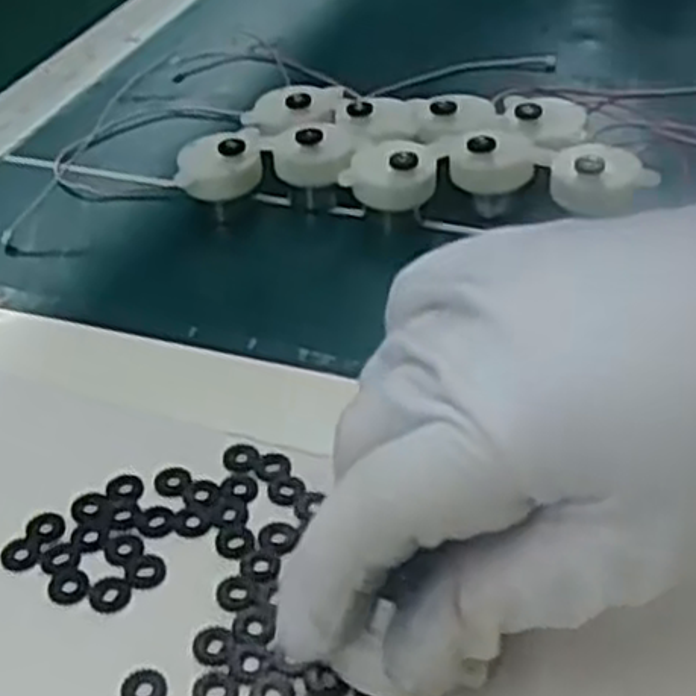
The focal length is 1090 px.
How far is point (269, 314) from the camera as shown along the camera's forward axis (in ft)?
1.236

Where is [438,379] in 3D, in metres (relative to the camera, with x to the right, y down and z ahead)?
(0.019, 0.006, 0.229)

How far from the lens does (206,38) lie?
54.9 cm

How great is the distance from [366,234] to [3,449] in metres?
0.157

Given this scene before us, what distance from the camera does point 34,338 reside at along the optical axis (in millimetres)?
364

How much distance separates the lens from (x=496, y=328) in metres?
0.229

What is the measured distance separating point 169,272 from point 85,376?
6.6 cm

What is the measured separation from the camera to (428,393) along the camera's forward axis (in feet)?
0.753

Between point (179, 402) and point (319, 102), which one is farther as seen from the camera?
point (319, 102)

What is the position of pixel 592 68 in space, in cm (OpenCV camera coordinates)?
(11.5, -13.2, 51.3)

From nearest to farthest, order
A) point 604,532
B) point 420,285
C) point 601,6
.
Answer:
point 604,532 → point 420,285 → point 601,6

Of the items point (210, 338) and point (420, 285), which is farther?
point (210, 338)

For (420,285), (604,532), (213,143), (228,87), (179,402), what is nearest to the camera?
(604,532)

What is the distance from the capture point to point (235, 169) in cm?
40.4

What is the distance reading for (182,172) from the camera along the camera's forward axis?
16.15 inches

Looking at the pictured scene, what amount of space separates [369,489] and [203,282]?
0.184 meters

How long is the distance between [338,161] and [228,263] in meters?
0.057

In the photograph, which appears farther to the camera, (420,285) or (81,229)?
(81,229)

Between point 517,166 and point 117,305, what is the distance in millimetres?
155

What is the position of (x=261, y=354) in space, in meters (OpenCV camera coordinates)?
(-0.028, 0.002, 0.358)

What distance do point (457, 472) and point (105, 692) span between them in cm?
10.6

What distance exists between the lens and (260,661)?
0.265 meters

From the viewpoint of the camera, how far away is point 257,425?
330 mm
